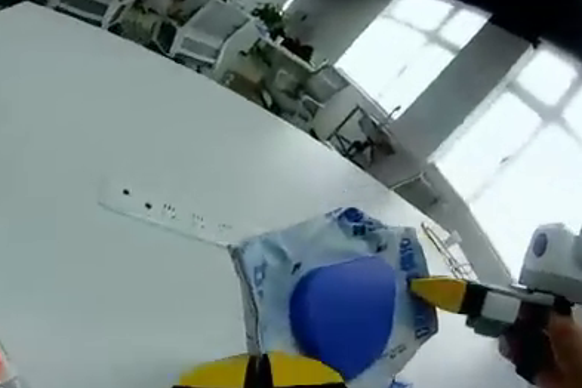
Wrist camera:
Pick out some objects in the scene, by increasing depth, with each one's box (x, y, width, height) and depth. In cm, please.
- green potted plant: [252, 3, 34, 37], 294.4 cm
- white office chair: [261, 68, 62, 64], 302.0 cm

